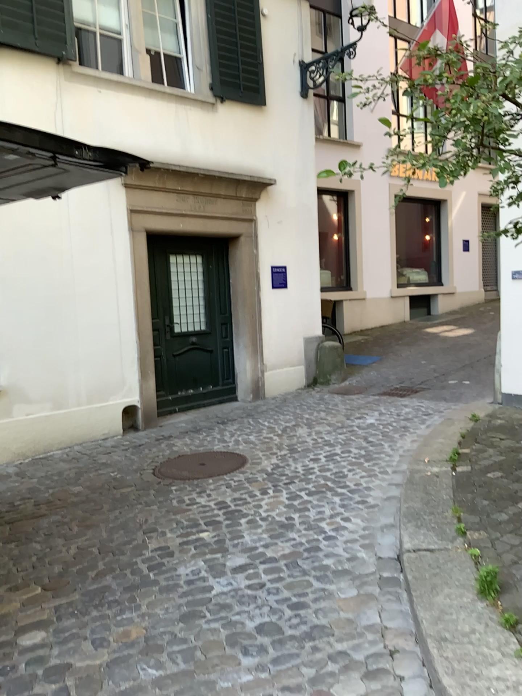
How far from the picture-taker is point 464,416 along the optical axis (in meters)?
4.96

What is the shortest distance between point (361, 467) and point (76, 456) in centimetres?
244

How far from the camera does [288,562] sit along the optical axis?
2809mm

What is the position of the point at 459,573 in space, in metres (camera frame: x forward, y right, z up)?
(2.44, 0.83, -0.96)

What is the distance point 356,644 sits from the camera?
2162 mm

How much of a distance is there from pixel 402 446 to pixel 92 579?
2583 mm

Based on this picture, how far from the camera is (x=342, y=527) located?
3.18 meters

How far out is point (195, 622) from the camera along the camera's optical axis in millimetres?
2338

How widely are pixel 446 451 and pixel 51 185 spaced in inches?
119

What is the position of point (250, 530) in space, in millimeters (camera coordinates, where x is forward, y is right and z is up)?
(3201, -66, -1017)

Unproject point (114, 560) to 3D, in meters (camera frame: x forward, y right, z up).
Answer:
(2.94, -0.75, -1.09)

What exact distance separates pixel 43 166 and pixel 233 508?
218cm

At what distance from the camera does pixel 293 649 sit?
7.04 ft

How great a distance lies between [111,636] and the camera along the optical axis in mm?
2283

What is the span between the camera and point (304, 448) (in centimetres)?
467

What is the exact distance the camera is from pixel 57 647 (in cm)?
224

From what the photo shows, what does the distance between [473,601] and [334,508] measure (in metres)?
1.28
